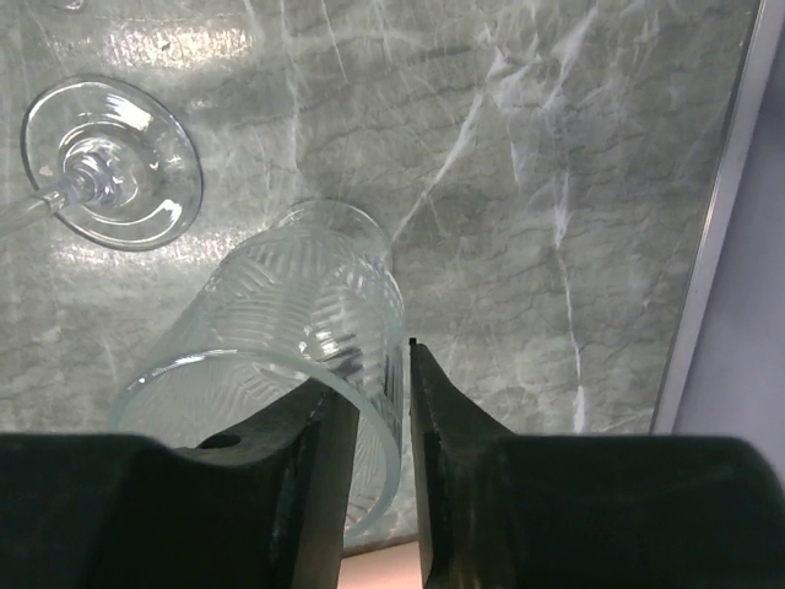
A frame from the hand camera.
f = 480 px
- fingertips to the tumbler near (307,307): 35 millimeters
